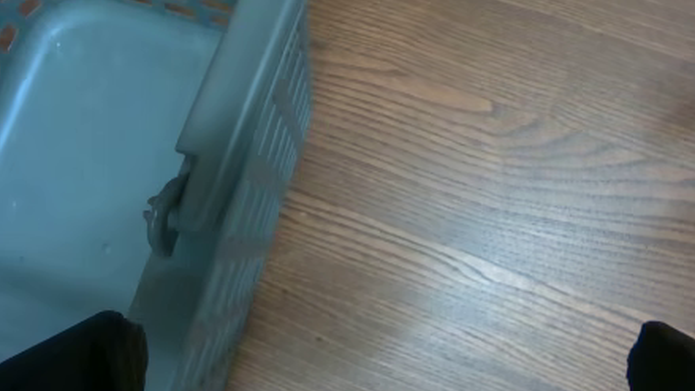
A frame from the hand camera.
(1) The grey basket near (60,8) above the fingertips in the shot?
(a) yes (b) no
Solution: a
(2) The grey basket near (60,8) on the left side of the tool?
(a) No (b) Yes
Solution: b
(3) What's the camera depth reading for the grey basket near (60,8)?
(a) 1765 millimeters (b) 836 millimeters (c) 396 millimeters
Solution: c
